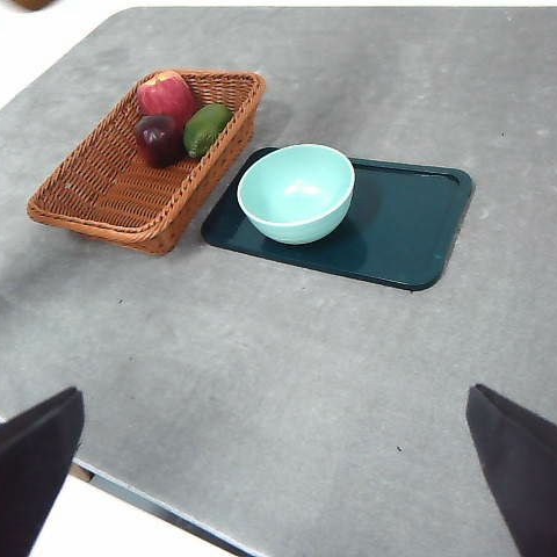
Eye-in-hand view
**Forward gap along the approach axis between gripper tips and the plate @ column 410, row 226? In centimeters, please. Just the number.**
41.0

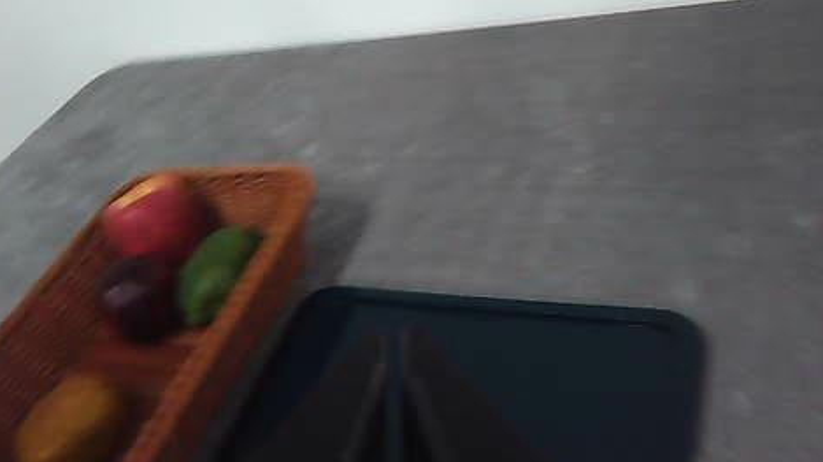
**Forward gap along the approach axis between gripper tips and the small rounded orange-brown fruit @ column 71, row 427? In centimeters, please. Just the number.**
28.5

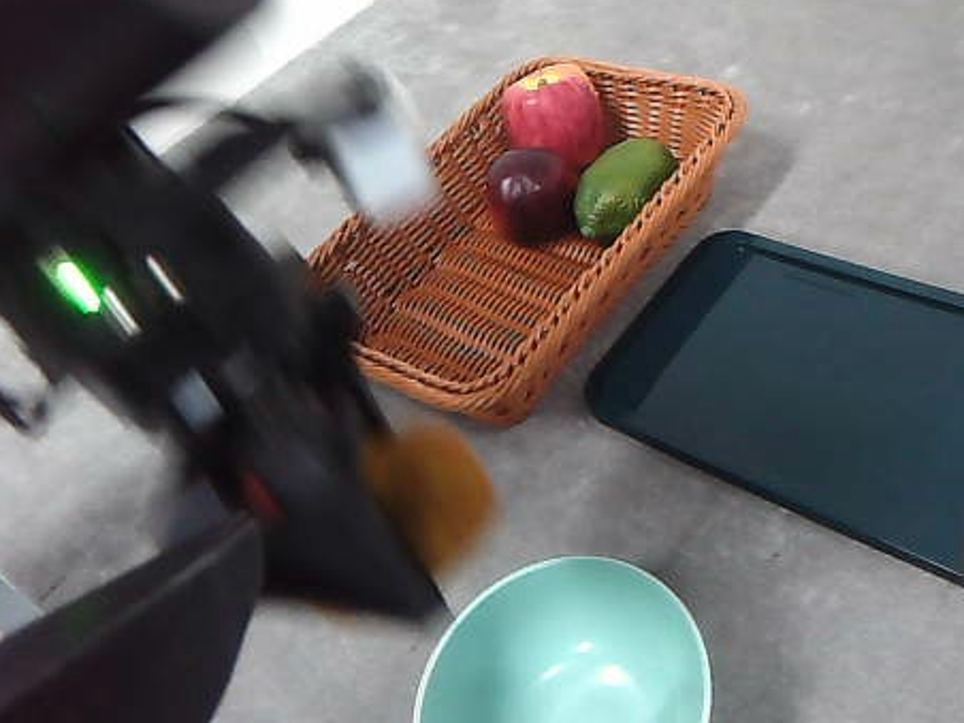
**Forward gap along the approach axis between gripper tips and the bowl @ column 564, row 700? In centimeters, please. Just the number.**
23.4

